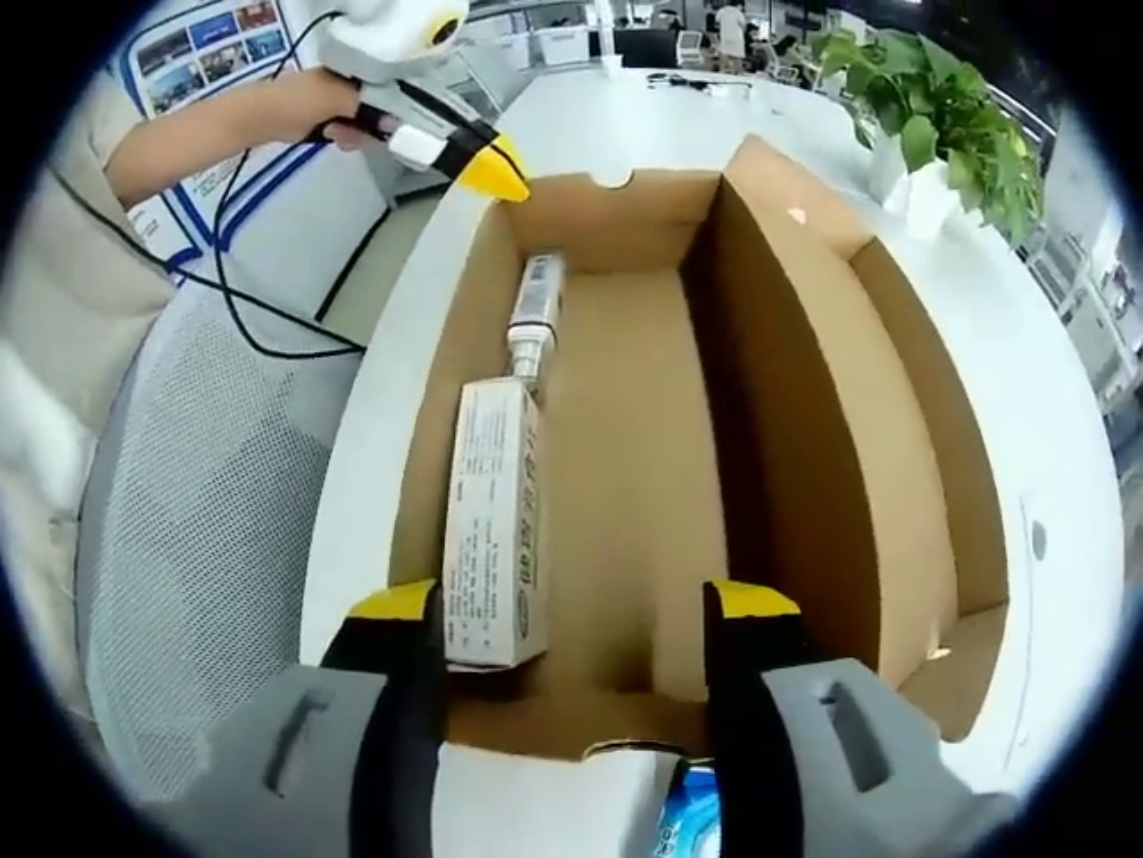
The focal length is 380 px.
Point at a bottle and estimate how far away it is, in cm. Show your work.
Pixel: (533, 320)
Opposite edges: (511, 319), (555, 325)
Size in the image = √((555 - 511)² + (325 - 319)²) = 44 px
Actual size ≈ 2.8 cm
Distance from the camera = focal length · actual size / size in the image = 380 · 2.8 / 44 = 24.2 cm
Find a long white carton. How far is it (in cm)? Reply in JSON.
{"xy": [493, 581], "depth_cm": 12.1}
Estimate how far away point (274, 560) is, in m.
0.197
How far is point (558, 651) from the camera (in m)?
0.159
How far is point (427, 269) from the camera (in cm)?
32.2
